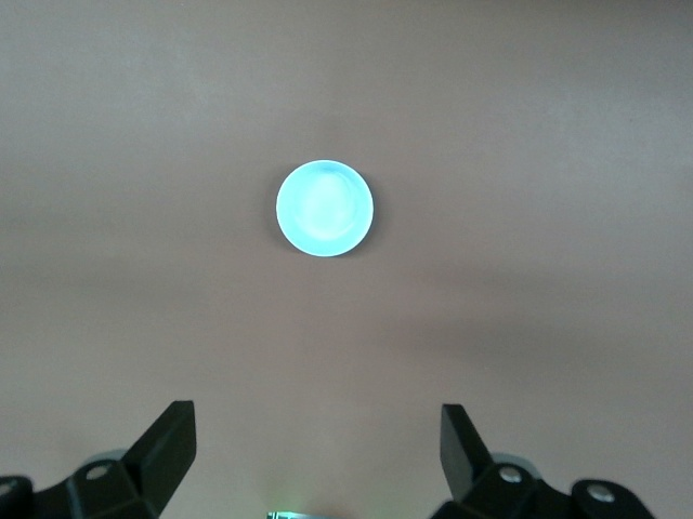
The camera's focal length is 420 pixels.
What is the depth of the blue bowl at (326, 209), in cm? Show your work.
Real span ≈ 12.3 cm
Edge pixels: (276, 208), (374, 208)
Span in pixels = 374 - 276 = 98 px
Distance = focal length · real span / span in pixels = 420 · 12.3 / 98 = 52.7 cm
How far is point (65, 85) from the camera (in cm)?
52.5
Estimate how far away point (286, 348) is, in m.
0.608
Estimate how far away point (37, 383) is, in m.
0.622
